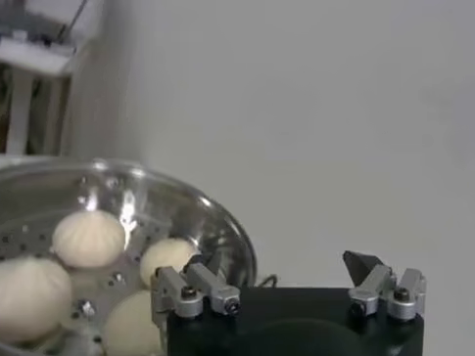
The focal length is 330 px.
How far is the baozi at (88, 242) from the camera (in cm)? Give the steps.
Actual size ~ 6.3 cm
Edge pixels: (88, 211), (88, 268)
Size in pixels = 268 - 211 = 57 px
Distance = focal length * actual size / size in pixels = 330 * 6.3 / 57 = 36.5 cm
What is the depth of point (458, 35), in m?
0.383
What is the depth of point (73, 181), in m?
0.404
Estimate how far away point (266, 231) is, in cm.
62.3
